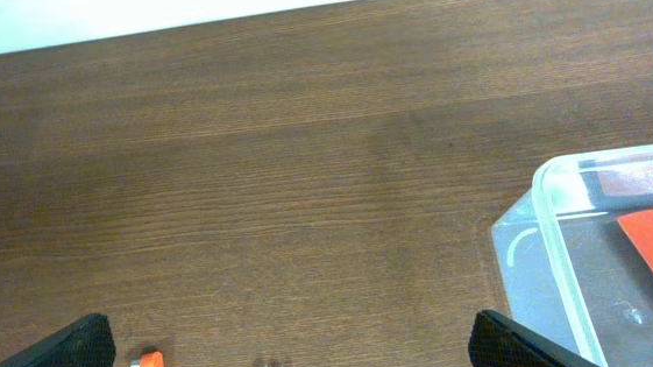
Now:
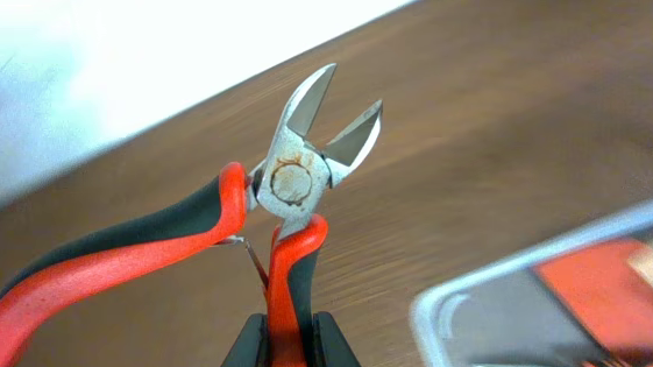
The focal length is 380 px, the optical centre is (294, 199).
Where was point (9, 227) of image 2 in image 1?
[67, 72]
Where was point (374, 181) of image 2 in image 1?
[463, 109]
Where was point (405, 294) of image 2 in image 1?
[477, 217]
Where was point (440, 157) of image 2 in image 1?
[533, 104]
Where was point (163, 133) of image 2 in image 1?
[257, 24]
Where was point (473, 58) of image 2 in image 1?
[579, 29]
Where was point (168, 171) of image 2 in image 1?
[253, 57]
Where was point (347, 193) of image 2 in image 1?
[434, 115]
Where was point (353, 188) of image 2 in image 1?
[441, 111]
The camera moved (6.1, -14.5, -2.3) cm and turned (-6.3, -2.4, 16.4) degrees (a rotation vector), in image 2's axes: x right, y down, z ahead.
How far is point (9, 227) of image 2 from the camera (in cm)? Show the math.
In image 1: (67, 72)
Lens distortion: small
With the camera's turn undone = (67, 72) rotated by (6.3, 2.4, -16.4) degrees = (48, 97)
Shift in y = 97 - 227 = -130 px
Pixels from centre = 97 - 199 = -102 px
Depth = (focal length * move down - pixels from centre * move ahead) / shift = (380 * (-14.5) - (-102) * (-2.3)) / (-130) = (-5510 - 234.6) / (-130) = -5744.6 / (-130) = 44.2 cm
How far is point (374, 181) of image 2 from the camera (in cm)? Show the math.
In image 1: (463, 109)
Lens distortion: small
With the camera's turn undone = (463, 109) rotated by (6.3, 2.4, -16.4) degrees = (449, 12)
Shift in y = 12 - 181 = -169 px
Pixels from centre = 12 - 199 = -187 px
Depth = (focal length * move down - pixels from centre * move ahead) / shift = (380 * (-14.5) - (-187) * (-2.3)) / (-169) = (-5510 - 430.1) / (-169) = -5940.1 / (-169) = 35.1 cm
